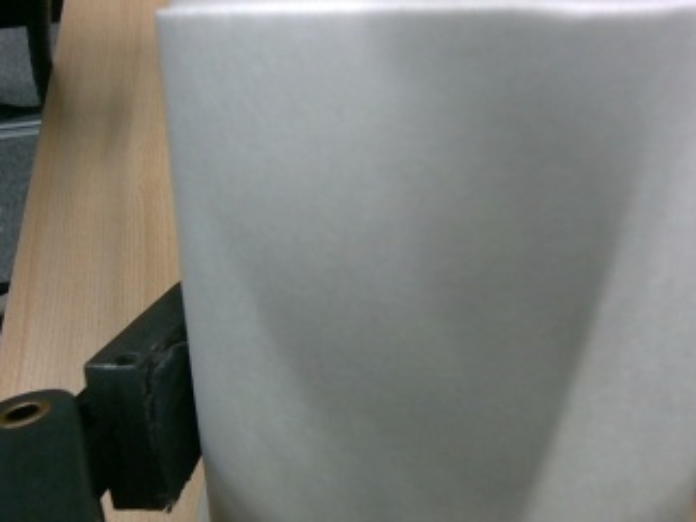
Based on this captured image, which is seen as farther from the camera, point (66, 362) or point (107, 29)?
point (107, 29)

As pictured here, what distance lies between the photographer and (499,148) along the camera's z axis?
0.042m

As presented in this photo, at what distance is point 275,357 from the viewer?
0.184 ft

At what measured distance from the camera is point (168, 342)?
73 millimetres

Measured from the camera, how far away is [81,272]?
21.1 centimetres

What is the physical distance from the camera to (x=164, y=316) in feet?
0.257

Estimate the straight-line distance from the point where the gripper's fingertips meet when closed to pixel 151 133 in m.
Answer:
0.209

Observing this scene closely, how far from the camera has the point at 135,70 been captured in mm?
296

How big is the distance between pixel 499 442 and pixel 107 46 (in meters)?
0.345

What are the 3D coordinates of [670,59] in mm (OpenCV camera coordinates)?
(28, -17, 38)

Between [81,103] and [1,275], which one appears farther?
[1,275]

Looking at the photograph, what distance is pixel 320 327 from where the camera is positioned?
0.052 metres

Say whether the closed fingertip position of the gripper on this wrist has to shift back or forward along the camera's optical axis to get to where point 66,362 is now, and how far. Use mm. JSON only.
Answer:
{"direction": "forward", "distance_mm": 76}

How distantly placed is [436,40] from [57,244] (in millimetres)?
226

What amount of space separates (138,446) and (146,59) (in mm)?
294

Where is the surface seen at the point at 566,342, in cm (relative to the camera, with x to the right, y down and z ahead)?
(2.3, 0.9, 4.8)

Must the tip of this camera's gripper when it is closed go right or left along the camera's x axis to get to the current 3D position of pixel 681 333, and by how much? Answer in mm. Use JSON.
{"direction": "right", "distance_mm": 19}

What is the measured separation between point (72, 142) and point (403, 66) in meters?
0.267

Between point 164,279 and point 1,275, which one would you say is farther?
point 1,275

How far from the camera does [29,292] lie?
20.6cm

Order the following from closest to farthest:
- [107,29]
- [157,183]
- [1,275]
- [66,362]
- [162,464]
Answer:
[162,464]
[66,362]
[157,183]
[107,29]
[1,275]

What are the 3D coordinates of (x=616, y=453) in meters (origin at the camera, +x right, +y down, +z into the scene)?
(0.032, 0.023, 0.053)

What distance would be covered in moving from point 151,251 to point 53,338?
5.0 cm

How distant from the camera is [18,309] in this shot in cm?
20.1

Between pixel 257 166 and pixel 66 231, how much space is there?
210mm

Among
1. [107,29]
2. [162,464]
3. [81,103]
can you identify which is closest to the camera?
[162,464]

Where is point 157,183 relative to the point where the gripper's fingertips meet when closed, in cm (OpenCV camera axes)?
(-11.2, -4.5, 13.1)
